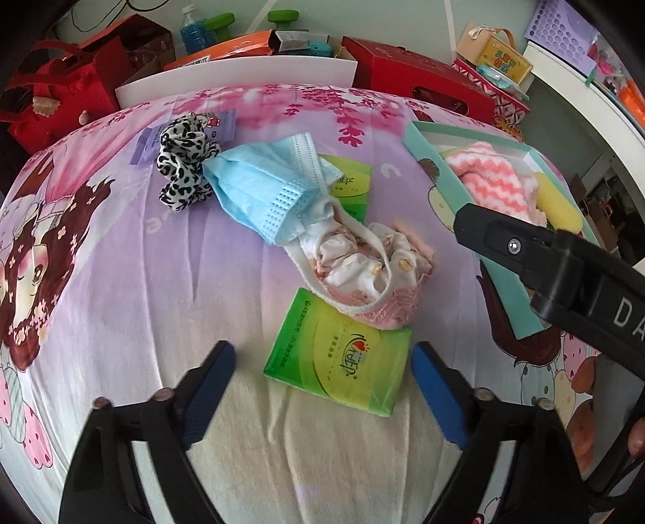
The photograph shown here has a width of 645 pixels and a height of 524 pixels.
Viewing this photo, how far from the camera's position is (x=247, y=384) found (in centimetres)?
11.5

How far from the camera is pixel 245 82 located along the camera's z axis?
10.90 inches

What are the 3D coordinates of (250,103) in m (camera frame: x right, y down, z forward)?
(-0.083, -0.205, 0.232)

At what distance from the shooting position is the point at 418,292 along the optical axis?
122 millimetres

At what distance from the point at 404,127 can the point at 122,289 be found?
0.325 metres

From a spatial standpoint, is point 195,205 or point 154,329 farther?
point 195,205

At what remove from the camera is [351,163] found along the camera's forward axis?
170mm

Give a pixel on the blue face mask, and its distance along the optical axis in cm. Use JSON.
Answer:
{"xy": [262, 186], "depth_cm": 10.8}

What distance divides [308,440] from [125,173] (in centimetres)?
26.2

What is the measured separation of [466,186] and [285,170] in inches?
6.73

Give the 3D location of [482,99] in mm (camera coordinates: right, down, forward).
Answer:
(365, -403, 360)

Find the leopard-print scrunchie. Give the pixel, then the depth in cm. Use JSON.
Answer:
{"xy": [186, 169], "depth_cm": 12.1}

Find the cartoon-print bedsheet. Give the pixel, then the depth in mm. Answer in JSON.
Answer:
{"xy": [120, 282], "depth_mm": 124}

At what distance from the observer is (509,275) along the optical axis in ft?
0.480

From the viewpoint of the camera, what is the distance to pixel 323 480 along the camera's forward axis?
97mm

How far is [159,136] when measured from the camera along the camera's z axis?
16.8cm

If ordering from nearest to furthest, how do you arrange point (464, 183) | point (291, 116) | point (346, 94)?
point (464, 183), point (291, 116), point (346, 94)

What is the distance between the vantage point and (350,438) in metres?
0.110

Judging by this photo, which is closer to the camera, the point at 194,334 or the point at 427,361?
the point at 427,361

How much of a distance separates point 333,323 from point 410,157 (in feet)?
0.658
